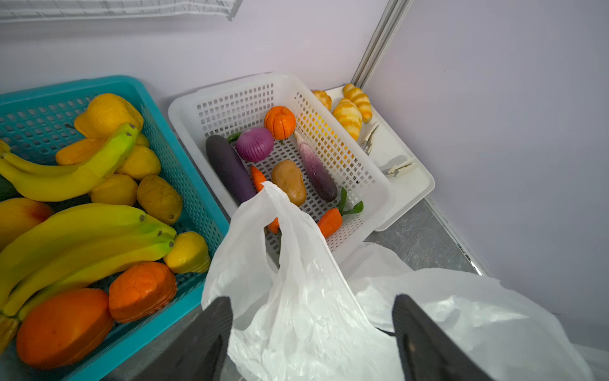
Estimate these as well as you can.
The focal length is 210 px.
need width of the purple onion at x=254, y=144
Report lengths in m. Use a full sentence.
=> For the purple onion at x=254, y=144, the width is 0.072 meters.
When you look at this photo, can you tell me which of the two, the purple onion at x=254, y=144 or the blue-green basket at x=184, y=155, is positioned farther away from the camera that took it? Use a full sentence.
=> Ranking the purple onion at x=254, y=144 and the blue-green basket at x=184, y=155 by depth, the farther comes out as the purple onion.
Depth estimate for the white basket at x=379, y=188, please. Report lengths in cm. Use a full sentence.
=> From the lens, the white basket at x=379, y=188 is about 40.4 centimeters away.
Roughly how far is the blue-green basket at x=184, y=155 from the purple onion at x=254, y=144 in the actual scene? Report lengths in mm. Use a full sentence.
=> In the real scene, the blue-green basket at x=184, y=155 and the purple onion at x=254, y=144 are separated by 125 millimeters, point to point.
